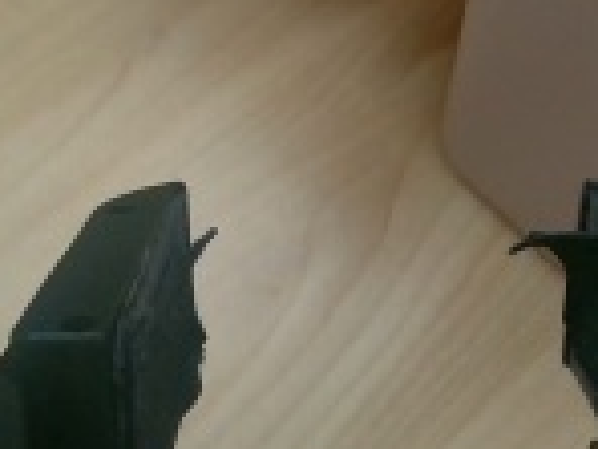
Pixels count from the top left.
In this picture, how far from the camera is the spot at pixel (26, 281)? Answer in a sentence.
The camera sees the spot at pixel (26, 281) at a depth of 29 centimeters.
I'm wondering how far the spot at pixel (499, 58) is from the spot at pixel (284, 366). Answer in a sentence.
A straight line from the spot at pixel (284, 366) to the spot at pixel (499, 58) would be 11 centimeters long.
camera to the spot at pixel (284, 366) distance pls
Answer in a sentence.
In this image, the depth of the spot at pixel (284, 366) is roughly 27 centimeters.
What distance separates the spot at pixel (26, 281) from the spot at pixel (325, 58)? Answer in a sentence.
The vector from the spot at pixel (26, 281) to the spot at pixel (325, 58) has a length of 14 centimeters.
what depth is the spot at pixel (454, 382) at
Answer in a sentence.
Measured from the camera, the spot at pixel (454, 382) is 27 centimeters away.
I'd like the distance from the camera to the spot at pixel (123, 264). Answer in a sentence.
The spot at pixel (123, 264) appears at a camera distance of 9 centimeters.
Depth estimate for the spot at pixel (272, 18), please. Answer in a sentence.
The spot at pixel (272, 18) is at a depth of 34 centimeters.
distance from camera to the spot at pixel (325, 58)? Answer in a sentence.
The camera sees the spot at pixel (325, 58) at a depth of 33 centimeters.
